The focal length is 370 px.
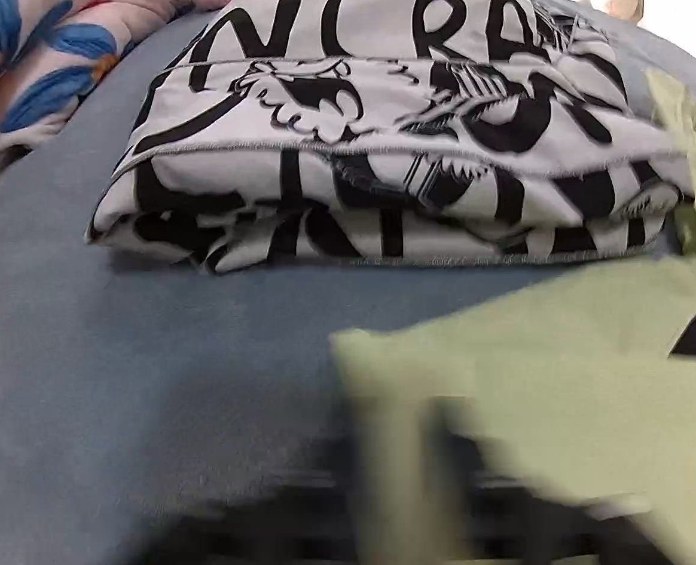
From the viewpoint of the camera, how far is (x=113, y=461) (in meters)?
0.110

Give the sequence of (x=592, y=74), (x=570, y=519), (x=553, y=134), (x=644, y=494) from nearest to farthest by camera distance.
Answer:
1. (x=570, y=519)
2. (x=644, y=494)
3. (x=553, y=134)
4. (x=592, y=74)

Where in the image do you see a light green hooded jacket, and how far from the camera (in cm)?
(607, 420), 10.6 cm

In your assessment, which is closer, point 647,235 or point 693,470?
point 693,470

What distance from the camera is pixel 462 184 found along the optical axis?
0.127m

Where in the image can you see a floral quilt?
[21,49]

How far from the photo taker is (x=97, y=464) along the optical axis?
109mm

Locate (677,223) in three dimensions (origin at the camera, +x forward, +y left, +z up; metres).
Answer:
(0.158, -0.200, 0.044)

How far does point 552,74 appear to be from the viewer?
0.172m

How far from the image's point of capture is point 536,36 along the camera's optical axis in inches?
7.54

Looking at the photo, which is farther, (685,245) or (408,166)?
(685,245)

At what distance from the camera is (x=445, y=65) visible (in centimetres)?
18.1

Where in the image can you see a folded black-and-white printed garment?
(387,163)

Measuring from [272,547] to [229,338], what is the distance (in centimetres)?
9.5

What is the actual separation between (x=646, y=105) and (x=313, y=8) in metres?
0.336

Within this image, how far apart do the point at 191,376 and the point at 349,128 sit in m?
0.115

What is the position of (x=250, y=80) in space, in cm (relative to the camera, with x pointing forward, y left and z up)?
(16.5, 5.3, 10.4)

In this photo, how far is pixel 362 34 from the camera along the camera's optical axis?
0.632 feet

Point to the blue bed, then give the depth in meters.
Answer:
(98, 360), 0.134 meters

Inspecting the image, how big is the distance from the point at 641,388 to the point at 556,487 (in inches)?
2.27

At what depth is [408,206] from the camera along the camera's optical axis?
0.436 ft
